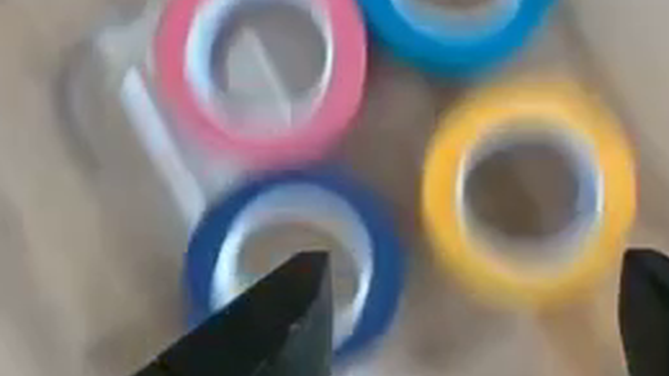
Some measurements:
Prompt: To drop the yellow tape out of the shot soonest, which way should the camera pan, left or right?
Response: left

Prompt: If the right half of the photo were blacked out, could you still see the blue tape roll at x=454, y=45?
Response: no

